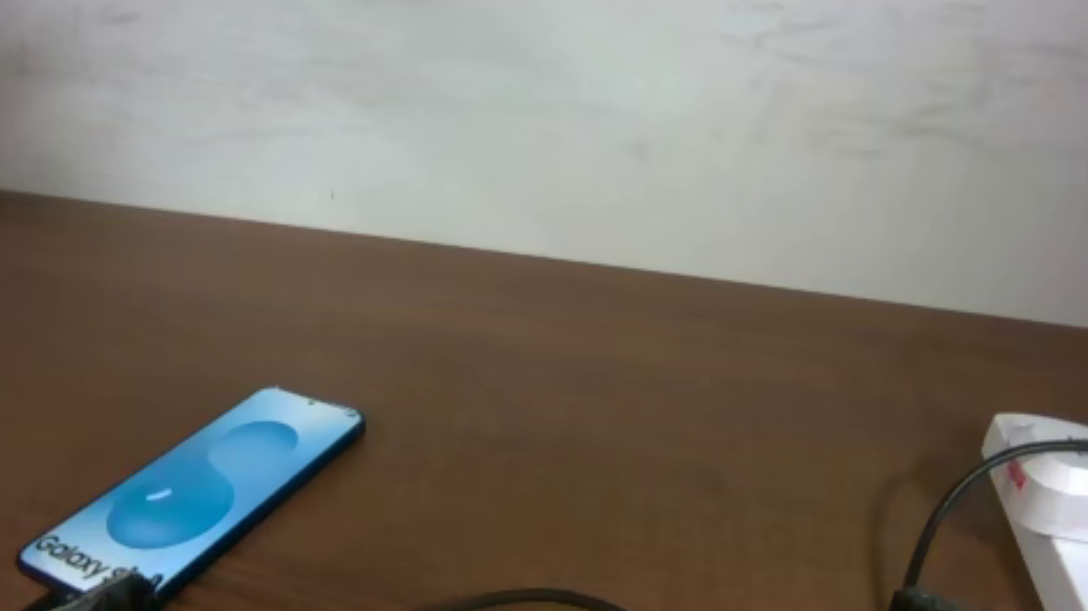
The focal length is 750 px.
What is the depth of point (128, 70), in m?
0.663
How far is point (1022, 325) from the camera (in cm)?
56.2
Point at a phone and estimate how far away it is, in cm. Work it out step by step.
Pixel: (179, 510)
Opposite edges: (65, 591), (343, 407)
Span in the image = √((343 − 65)² + (591 − 407)²) = 333 px
Physical span ≈ 15.6 cm
Distance = focal length × physical span ÷ span in the image = 750 × 15.6 ÷ 333 = 35.1 cm
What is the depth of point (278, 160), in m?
0.666
